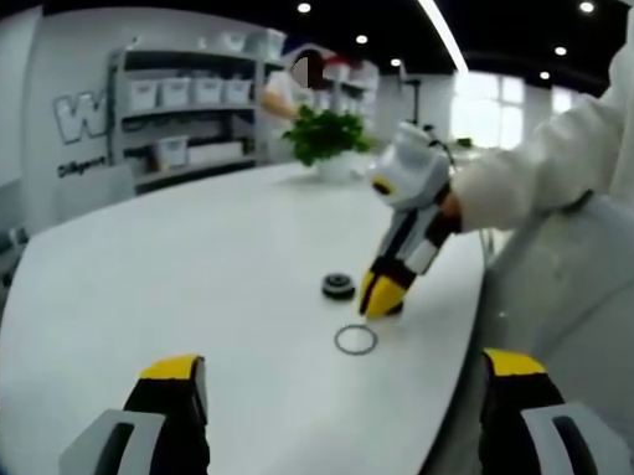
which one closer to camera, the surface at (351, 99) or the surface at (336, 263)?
surface at (336, 263)
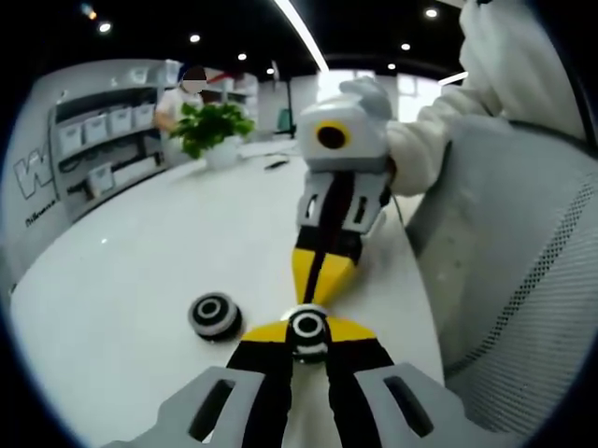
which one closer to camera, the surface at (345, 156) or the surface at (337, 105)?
surface at (337, 105)
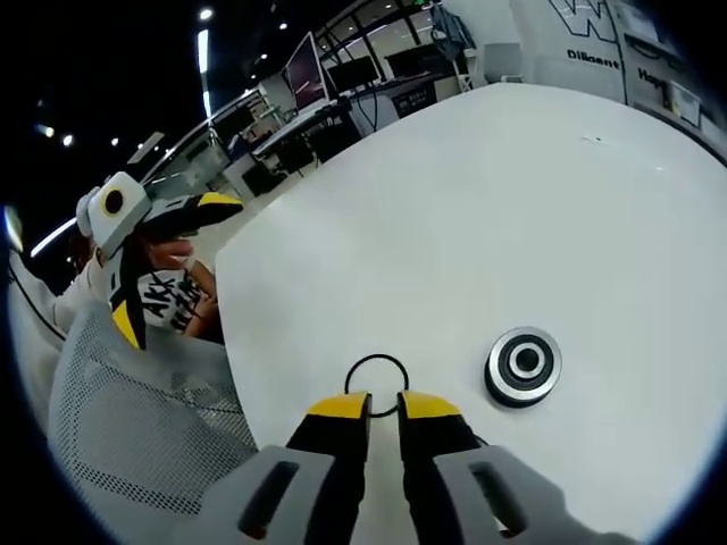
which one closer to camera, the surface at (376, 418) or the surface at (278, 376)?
surface at (376, 418)
